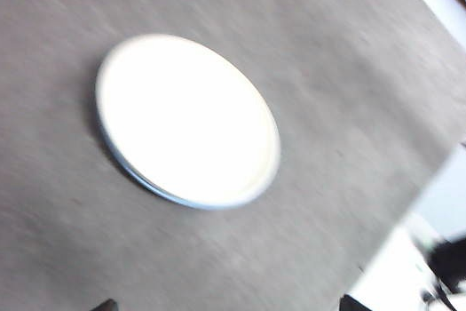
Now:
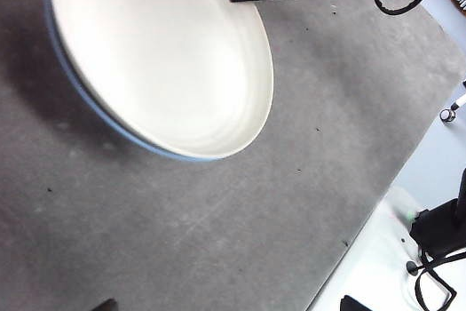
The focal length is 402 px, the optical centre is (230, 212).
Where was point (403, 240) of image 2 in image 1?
[420, 269]
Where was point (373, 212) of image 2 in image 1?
[389, 238]
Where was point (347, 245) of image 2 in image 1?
[361, 270]
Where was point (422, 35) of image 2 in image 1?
[449, 64]
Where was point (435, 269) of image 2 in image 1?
[449, 298]
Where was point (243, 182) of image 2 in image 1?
[262, 202]
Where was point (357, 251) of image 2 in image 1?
[372, 277]
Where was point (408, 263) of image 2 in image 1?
[423, 292]
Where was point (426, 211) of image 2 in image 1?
[445, 241]
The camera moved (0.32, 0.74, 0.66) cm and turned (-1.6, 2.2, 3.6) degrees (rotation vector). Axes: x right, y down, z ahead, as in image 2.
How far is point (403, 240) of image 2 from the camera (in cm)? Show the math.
Same point in image 1: (420, 269)
Lens distortion: small
Without the rotation = (420, 269) rotated by (1.6, -2.2, -3.6) degrees = (404, 245)
Shift in y = 245 - 240 = 5 px, too small to triangulate
Estimated depth ~ 53.2 cm
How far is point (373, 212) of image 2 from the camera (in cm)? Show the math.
Same point in image 1: (389, 238)
Lens distortion: small
Without the rotation = (389, 238) rotated by (1.6, -2.2, -3.6) degrees = (372, 217)
Shift in y = 217 - 212 = 5 px, too small to triangulate
Estimated depth ~ 53.1 cm
